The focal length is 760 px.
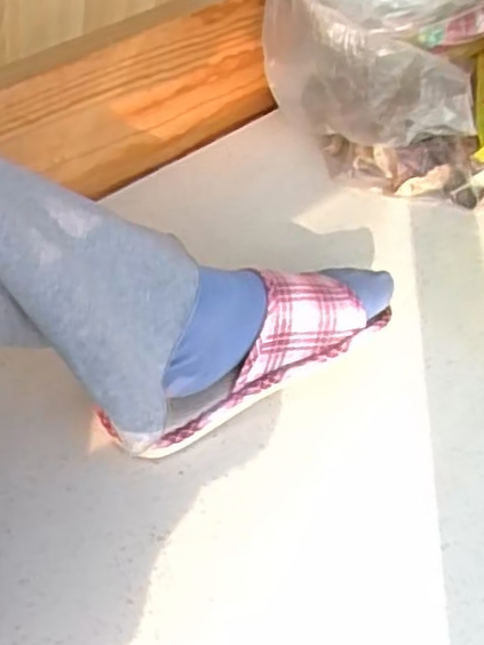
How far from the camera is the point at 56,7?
0.628 meters

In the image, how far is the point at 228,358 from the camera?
0.579m

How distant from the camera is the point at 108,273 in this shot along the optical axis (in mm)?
491

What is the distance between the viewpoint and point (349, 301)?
60.8 cm

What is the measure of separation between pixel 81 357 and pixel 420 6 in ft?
1.494

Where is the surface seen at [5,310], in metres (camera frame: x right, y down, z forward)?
(-0.142, -0.007, 0.441)

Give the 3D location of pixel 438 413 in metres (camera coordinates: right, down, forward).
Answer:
(0.156, 0.072, 0.628)

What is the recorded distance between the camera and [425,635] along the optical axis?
0.508m

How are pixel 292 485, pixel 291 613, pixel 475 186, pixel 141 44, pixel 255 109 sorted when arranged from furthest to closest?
pixel 255 109 → pixel 475 186 → pixel 141 44 → pixel 292 485 → pixel 291 613

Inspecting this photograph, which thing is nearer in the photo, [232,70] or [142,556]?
[142,556]

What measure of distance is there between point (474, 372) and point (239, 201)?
27.8 cm

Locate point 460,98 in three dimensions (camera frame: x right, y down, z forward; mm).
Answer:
(200, -207, 721)

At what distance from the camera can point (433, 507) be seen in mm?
574

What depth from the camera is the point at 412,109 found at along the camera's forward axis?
2.407ft

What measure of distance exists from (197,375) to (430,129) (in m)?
0.352

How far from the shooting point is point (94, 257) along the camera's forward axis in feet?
1.569

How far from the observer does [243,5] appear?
0.753 meters

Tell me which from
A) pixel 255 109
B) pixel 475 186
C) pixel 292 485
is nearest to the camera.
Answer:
pixel 292 485

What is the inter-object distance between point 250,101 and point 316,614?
55.6 centimetres

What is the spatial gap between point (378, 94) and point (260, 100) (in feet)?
0.546

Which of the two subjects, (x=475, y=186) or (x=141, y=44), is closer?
(x=141, y=44)

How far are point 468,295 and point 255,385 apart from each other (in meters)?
0.241
